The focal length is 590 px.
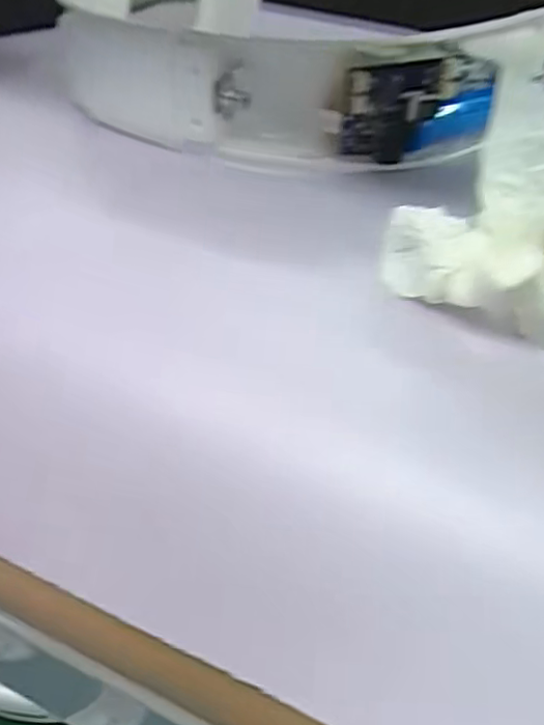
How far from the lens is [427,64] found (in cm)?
25.6

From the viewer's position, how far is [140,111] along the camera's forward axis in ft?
0.887

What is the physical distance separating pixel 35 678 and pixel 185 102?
21.9 centimetres

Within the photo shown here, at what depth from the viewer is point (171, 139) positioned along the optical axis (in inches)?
10.55

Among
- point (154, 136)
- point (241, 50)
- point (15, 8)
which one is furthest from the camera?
point (15, 8)

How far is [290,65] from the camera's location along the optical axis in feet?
0.806

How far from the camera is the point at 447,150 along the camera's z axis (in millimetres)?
287

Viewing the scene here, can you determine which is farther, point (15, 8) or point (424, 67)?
point (15, 8)

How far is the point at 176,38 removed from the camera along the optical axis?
0.246 meters

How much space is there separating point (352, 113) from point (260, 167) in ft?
0.139

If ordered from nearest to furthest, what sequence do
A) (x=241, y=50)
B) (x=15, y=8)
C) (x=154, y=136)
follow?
(x=241, y=50) < (x=154, y=136) < (x=15, y=8)

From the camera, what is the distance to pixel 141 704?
4.00 inches

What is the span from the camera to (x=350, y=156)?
265 millimetres

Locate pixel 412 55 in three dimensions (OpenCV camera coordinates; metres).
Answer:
(0.057, -0.121, 0.254)

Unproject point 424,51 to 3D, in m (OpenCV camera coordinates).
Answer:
(0.061, -0.123, 0.255)

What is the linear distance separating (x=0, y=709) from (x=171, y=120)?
478 millimetres

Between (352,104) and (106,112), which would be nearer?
(352,104)

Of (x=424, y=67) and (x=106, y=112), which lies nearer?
(x=424, y=67)

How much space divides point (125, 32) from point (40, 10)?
8.6 cm

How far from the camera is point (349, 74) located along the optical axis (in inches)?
9.73

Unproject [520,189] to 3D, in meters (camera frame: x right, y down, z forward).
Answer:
(0.069, -0.047, 0.172)

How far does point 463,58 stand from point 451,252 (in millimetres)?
134

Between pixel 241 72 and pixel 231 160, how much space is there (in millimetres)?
33
